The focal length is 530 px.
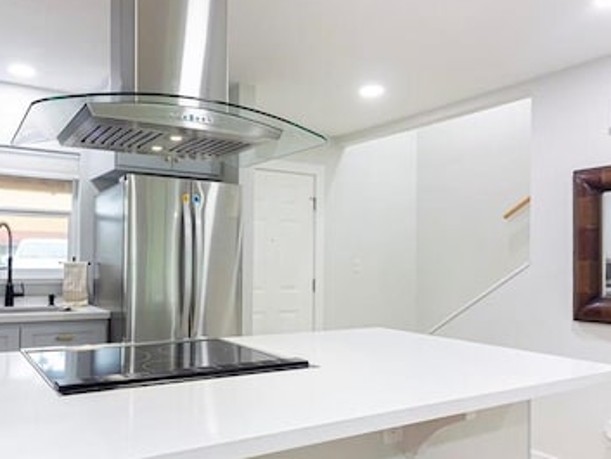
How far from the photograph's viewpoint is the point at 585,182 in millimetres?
3295

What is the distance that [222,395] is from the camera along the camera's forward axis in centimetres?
117

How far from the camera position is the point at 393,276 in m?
5.40

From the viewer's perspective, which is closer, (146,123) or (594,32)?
(146,123)

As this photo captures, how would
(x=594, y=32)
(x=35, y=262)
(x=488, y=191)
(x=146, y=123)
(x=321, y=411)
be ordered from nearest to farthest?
(x=321, y=411), (x=146, y=123), (x=594, y=32), (x=35, y=262), (x=488, y=191)

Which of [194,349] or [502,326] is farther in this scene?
[502,326]

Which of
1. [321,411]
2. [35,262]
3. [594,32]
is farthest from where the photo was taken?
[35,262]

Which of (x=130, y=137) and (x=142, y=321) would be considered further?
(x=142, y=321)

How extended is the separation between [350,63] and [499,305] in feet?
6.29

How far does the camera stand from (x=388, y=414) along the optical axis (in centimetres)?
109

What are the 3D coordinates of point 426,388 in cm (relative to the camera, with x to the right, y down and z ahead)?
(29, 40, 131)

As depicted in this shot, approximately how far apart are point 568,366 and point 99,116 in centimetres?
153

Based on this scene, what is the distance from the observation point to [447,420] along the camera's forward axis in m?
1.56

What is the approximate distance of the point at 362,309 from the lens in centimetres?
518

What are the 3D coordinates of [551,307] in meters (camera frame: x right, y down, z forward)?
(1.49, 0.50, 3.44)

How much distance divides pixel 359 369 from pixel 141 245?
194 cm

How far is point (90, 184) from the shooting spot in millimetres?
3776

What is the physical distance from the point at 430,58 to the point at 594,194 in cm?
122

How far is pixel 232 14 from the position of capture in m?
2.65

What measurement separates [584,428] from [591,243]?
1.09 meters

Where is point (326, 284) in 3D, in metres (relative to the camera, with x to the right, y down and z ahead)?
(0.18, 0.54, 5.01)

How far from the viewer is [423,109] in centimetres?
428

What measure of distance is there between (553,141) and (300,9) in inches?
72.6
